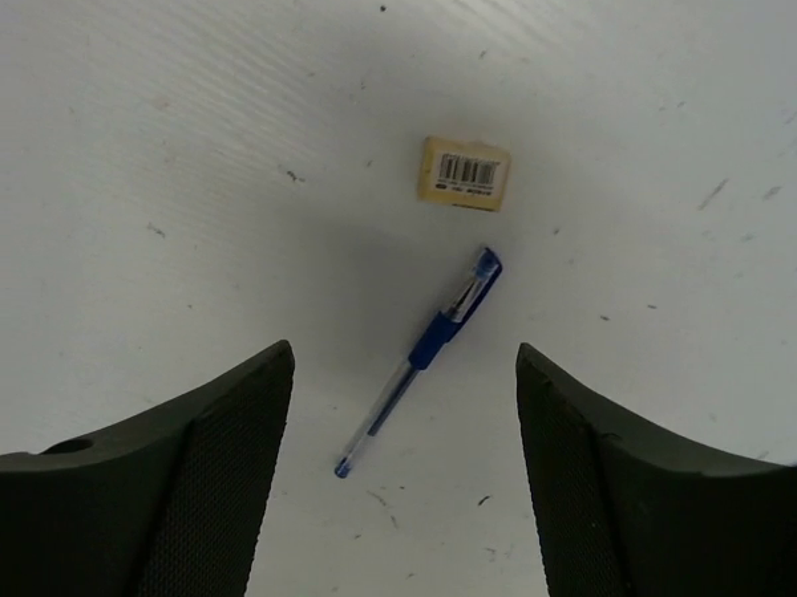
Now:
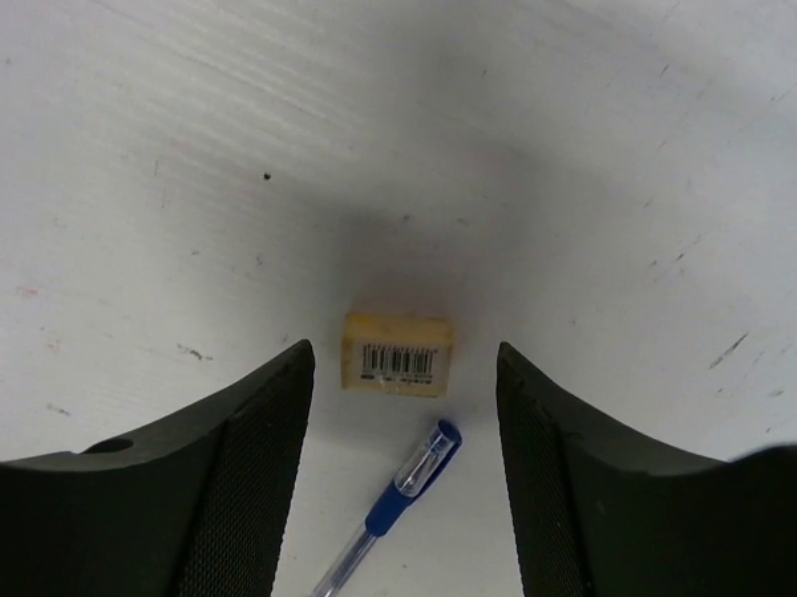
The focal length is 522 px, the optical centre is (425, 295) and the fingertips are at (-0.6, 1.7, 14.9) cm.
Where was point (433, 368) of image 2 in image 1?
[495, 179]
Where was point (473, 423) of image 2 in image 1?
[515, 253]
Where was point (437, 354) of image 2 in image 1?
[499, 167]
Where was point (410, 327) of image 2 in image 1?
[477, 148]
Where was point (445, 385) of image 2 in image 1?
[501, 200]
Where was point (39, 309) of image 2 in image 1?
[166, 123]
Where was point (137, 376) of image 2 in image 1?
[235, 195]
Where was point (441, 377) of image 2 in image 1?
[499, 190]
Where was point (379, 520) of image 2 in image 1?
[422, 353]
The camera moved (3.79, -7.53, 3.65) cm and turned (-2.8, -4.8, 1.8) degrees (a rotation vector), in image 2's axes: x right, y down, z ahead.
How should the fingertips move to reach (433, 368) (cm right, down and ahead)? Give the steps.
Match in image 1: (495, 179)
Lens distortion: small
Without the rotation = (495, 179) rotated by (2.8, 4.8, -1.8) degrees = (537, 147)
Shift in y = 147 - 368 = -221 px
Pixels from centre = 147 - 295 = -148 px
Depth = (focal length * move down - pixels from centre * move ahead) / shift = (522 * (-7.53) - (-148) * 3.65) / (-221) = (-3930.66 - (-540.2)) / (-221) = -3390.46 / (-221) = 15.3 cm
Right of the camera = (x - centre x) * depth / focal length = (433 - 425) * 15.3 / 522 = 0.2 cm
Down from the camera = (y - centre y) * depth / focal length = (368 - 295) * 15.3 / 522 = 2.1 cm
Offset = (right, down, depth) - fingertips = (0.2, 2.1, 15.3) - (-0.6, 1.7, 14.9) = (0.8, 0.4, 0.4) cm
Is that point where the fingertips would close? yes
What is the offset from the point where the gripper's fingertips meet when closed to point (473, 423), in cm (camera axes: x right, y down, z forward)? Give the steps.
Match in image 1: (515, 253)
Lens distortion: small
Without the rotation = (515, 253) rotated by (2.8, 4.8, -1.8) degrees = (560, 223)
Shift in y = 223 - 423 = -200 px
Pixels from centre = 223 - 295 = -72 px
Depth = (focal length * move down - pixels from centre * move ahead) / shift = (522 * (-7.53) - (-72) * 3.65) / (-200) = (-3930.66 - (-262.8)) / (-200) = -3667.86 / (-200) = 18.3 cm
Right of the camera = (x - centre x) * depth / focal length = (473 - 425) * 18.3 / 522 = 1.7 cm
Down from the camera = (y - centre y) * depth / focal length = (423 - 295) * 18.3 / 522 = 4.5 cm
Offset = (right, down, depth) - fingertips = (1.7, 4.5, 18.3) - (-0.6, 1.7, 14.9) = (2.3, 2.8, 3.4) cm
Is that point where the fingertips would close? no
